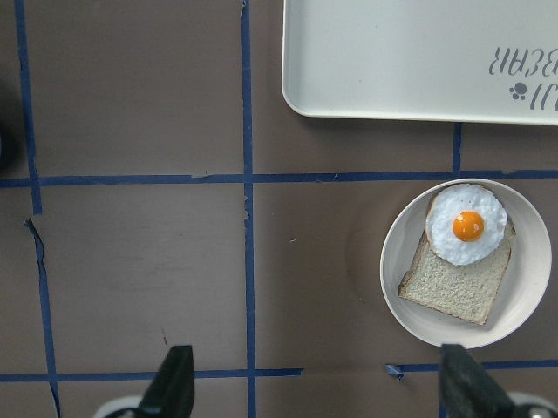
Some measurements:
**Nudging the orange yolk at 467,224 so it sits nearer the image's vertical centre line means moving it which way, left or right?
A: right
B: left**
B: left

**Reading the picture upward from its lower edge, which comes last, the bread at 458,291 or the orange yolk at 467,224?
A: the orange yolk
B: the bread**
A: the orange yolk

